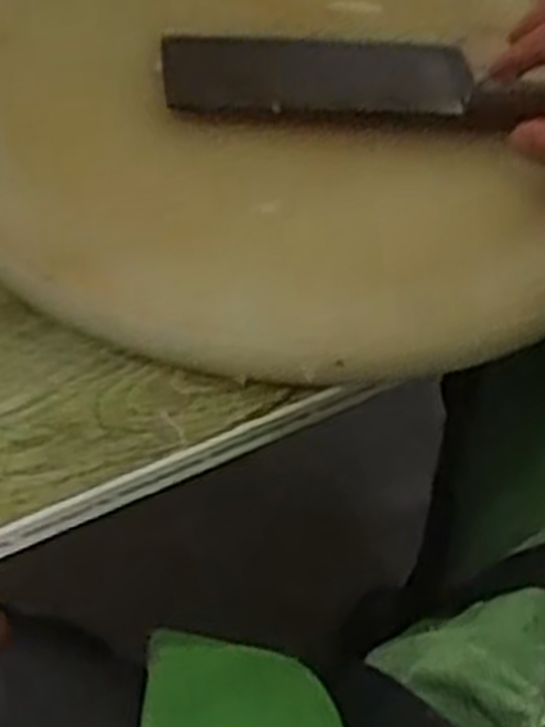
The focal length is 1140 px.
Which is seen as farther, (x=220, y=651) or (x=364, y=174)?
(x=364, y=174)

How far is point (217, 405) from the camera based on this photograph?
1.716 feet

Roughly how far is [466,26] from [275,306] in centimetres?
31.0

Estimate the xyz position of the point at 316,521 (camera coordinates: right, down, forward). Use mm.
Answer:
(41, 144, 1033)

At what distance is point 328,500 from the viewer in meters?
1.034

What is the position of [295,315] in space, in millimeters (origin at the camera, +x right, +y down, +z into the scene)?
(11, -22, 548)

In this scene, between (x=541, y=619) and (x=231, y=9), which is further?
(x=231, y=9)

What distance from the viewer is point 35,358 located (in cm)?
53.9

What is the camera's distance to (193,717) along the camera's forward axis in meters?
0.462

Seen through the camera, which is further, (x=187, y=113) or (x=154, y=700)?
(x=187, y=113)

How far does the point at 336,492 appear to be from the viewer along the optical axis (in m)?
1.036

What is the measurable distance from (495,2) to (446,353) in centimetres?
33.9

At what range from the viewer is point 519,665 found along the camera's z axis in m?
0.457

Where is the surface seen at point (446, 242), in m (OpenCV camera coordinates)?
(0.087, -0.060, 0.591)

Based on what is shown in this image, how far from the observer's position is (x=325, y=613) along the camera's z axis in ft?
3.463

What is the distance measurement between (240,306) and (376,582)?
585mm

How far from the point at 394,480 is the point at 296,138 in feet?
1.663

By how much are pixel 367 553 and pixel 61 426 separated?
1.975 ft

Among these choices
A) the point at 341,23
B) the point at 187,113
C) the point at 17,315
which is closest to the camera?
the point at 17,315

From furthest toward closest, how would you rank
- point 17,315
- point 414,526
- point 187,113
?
point 414,526
point 187,113
point 17,315

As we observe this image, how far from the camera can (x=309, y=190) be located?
59.6 centimetres

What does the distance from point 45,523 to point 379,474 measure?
61.1 cm

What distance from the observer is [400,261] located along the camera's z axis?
0.582m
